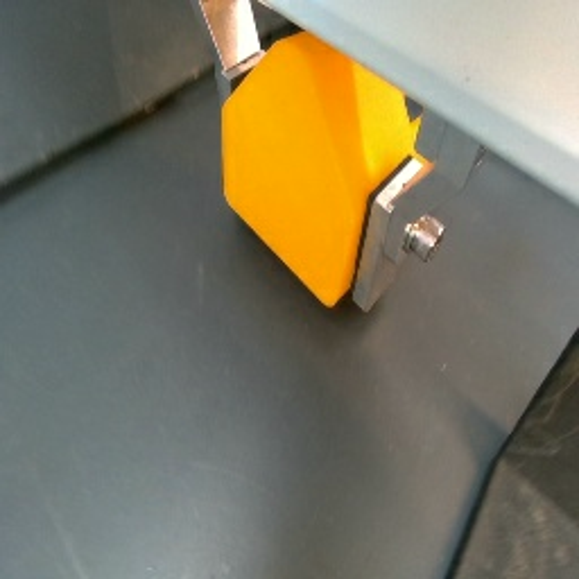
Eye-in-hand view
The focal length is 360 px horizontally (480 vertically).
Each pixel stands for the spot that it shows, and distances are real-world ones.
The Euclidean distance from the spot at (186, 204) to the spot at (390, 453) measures 12.0 cm.
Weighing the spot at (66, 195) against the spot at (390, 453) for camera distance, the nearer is the spot at (390, 453).
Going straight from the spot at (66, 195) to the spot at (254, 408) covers 12.4 cm.
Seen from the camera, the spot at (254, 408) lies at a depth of 12.1 cm.
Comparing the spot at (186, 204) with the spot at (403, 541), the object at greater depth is the spot at (186, 204).
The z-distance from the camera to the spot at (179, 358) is 12.9 cm.
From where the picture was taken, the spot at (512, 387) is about 12.8 cm away.
